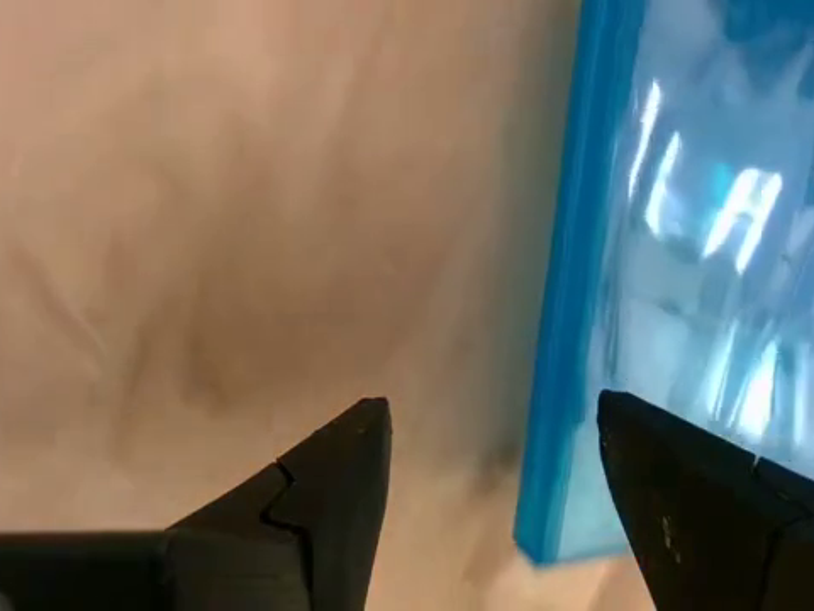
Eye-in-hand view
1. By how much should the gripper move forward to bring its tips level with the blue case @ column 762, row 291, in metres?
0.054
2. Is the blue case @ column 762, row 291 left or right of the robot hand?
right
